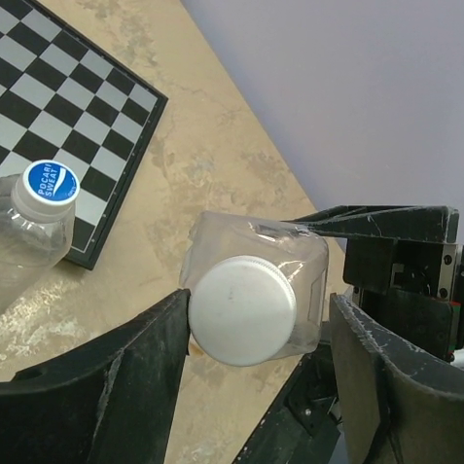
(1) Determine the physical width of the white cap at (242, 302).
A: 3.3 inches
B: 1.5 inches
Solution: B
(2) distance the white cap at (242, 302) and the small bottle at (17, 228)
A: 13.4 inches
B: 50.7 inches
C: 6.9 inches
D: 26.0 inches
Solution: C
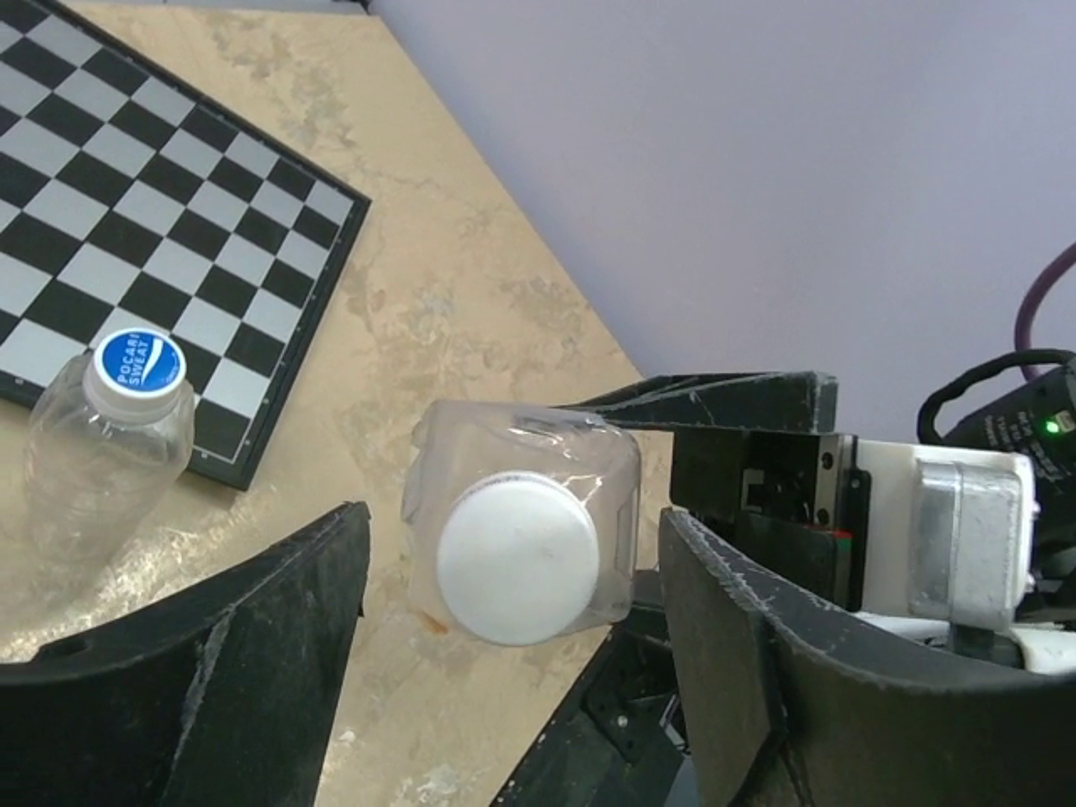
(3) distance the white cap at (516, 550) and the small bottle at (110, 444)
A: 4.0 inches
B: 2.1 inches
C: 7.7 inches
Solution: C
